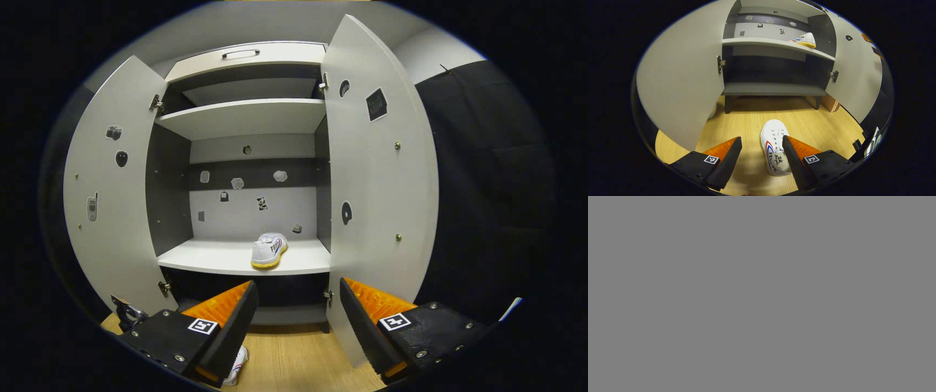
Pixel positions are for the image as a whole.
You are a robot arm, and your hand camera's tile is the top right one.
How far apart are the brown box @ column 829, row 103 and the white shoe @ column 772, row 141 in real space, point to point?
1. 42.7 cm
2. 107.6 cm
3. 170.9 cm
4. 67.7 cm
1. 42.7 cm
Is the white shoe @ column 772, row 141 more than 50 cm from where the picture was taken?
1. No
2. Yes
1. No
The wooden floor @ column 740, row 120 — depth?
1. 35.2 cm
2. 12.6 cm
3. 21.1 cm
1. 35.2 cm
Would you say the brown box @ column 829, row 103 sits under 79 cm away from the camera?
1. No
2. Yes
2. Yes
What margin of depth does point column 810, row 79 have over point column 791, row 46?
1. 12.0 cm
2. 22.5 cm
2. 22.5 cm
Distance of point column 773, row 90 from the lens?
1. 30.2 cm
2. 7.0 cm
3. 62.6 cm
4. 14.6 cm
1. 30.2 cm
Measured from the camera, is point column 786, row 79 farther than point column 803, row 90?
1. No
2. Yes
2. Yes
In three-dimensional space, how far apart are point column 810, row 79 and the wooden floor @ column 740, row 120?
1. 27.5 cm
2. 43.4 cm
2. 43.4 cm
